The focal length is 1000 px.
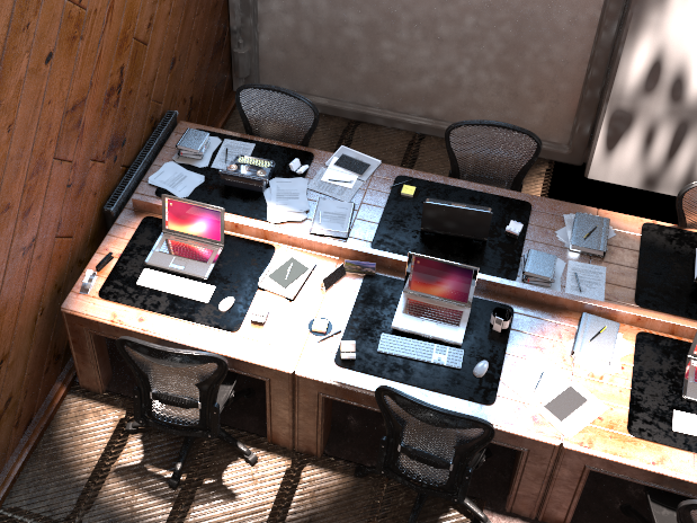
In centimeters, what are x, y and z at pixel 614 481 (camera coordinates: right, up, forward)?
(146, -121, 575)

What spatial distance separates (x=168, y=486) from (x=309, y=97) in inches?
136

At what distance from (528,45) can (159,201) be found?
286 centimetres

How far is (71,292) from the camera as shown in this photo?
5.54 m

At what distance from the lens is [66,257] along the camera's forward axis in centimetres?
565

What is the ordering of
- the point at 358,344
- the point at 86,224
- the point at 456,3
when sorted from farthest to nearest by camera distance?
the point at 456,3
the point at 86,224
the point at 358,344

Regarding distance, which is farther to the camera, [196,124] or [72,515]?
[196,124]

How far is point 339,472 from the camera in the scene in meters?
5.71

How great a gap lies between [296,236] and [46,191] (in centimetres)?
145

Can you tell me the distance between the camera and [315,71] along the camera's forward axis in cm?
767

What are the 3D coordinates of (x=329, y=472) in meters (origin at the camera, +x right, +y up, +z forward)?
(-0.11, -1.18, 5.71)

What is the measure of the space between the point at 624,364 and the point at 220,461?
7.45 ft

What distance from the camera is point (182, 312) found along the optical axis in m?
5.47

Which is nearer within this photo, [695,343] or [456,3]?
[695,343]

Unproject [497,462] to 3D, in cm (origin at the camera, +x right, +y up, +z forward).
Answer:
(83, -113, 579)

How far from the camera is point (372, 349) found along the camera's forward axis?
5361 millimetres

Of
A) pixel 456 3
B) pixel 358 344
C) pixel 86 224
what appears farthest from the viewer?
pixel 456 3

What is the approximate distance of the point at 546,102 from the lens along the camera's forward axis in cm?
730

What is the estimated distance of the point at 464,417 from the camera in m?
4.72

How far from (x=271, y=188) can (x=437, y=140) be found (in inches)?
78.1

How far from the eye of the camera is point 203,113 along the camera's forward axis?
24.1ft

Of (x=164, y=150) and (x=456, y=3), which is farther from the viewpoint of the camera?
(x=456, y=3)

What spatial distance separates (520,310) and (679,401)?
0.92m
